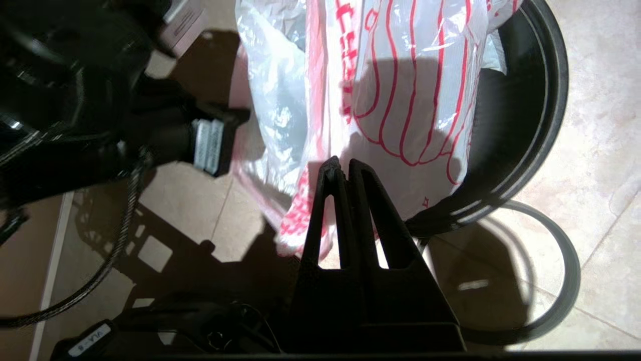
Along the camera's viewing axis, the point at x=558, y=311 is 0.53m out.
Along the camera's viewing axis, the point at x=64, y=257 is 0.80m out.
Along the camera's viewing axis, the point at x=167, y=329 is 0.43m out.
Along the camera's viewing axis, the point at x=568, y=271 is 0.51m out.
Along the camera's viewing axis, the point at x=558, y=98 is 0.26m out.
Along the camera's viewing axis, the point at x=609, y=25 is 0.45m out.
